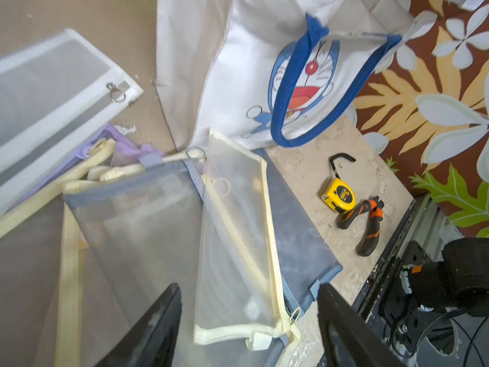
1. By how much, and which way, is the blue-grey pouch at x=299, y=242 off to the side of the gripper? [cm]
Right by 8 cm
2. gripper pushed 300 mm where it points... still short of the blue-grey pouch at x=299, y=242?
Nope
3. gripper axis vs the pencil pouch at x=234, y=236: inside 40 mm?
Nope
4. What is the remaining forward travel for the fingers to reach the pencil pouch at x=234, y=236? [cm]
About 14 cm
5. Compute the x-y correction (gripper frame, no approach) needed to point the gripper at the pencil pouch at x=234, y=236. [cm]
Left by 2 cm, then down by 9 cm
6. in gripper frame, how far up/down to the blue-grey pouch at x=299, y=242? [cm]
Down by 14 cm
